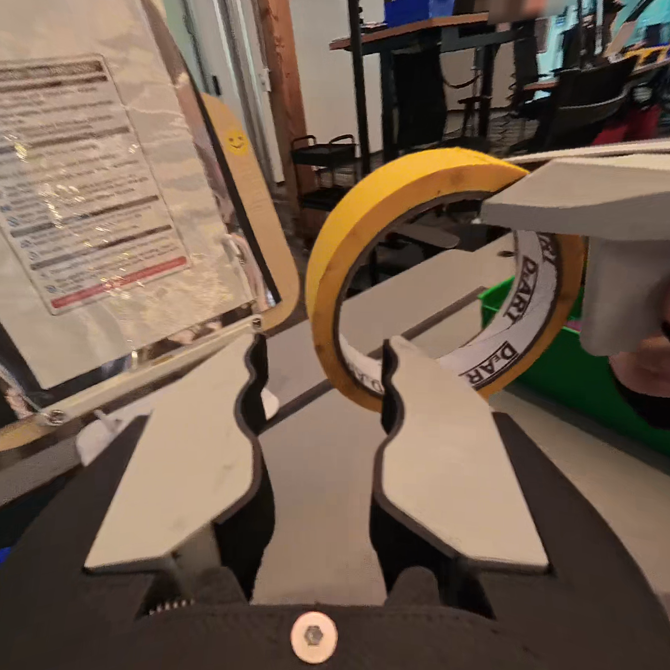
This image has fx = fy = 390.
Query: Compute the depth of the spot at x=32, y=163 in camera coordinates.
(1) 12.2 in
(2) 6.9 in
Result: 1
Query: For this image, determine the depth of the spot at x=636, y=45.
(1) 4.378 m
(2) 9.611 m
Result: 1
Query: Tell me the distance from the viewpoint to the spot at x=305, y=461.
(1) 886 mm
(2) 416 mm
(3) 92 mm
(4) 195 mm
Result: 2
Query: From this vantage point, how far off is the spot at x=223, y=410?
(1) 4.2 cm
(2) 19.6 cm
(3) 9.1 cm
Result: 3
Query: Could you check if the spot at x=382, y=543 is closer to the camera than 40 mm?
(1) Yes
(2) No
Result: 2
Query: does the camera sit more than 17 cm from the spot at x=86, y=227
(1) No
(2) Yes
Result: 2
